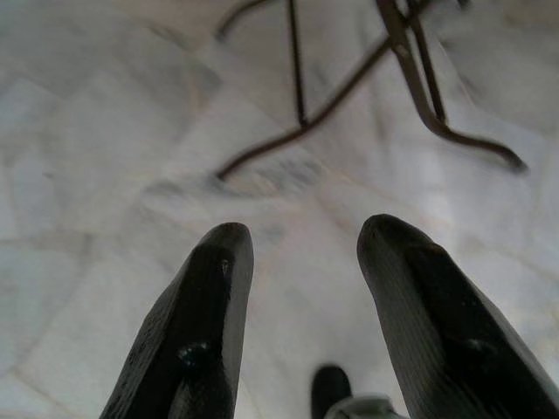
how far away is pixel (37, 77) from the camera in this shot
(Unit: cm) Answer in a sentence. Pixel (37, 77) sits 91.5cm from the camera.
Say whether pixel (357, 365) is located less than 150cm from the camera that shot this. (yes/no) yes
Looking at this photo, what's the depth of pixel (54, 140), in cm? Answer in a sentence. Looking through the camera, pixel (54, 140) is about 86.2cm away.
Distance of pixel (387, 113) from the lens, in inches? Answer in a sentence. From where the picture was taken, pixel (387, 113) is about 33.1in away.
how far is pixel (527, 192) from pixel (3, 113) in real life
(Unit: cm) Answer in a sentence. A straight line from pixel (3, 113) to pixel (527, 192) would be 125.9cm long.
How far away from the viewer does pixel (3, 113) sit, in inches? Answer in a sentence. The distance between the lens and pixel (3, 113) is 35.2in.
